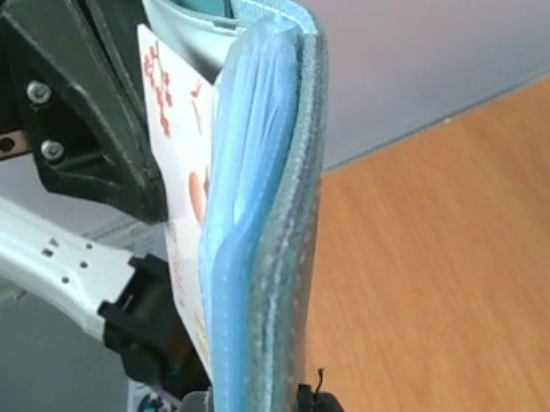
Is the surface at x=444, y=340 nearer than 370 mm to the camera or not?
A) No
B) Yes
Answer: A)
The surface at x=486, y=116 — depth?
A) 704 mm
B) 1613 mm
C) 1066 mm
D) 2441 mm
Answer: A)
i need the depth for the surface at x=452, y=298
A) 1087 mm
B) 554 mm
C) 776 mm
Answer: B)
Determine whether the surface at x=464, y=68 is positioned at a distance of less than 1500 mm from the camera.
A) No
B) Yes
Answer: B)
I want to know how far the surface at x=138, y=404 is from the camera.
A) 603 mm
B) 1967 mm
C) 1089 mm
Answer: A)
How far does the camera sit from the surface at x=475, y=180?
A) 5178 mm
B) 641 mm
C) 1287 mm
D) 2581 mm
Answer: B)
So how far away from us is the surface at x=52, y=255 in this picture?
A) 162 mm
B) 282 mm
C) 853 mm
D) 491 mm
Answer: D)
